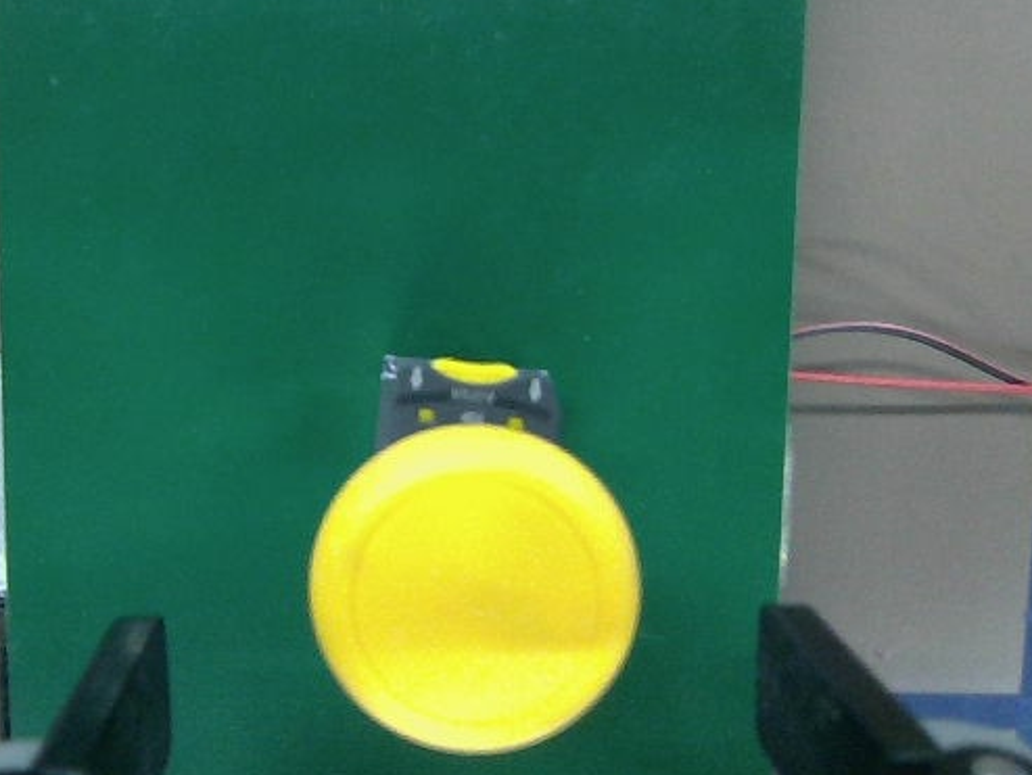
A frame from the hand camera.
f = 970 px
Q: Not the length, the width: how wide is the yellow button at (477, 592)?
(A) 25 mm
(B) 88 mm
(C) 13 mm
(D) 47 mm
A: D
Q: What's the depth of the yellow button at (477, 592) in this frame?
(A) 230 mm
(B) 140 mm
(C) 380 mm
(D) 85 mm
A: B
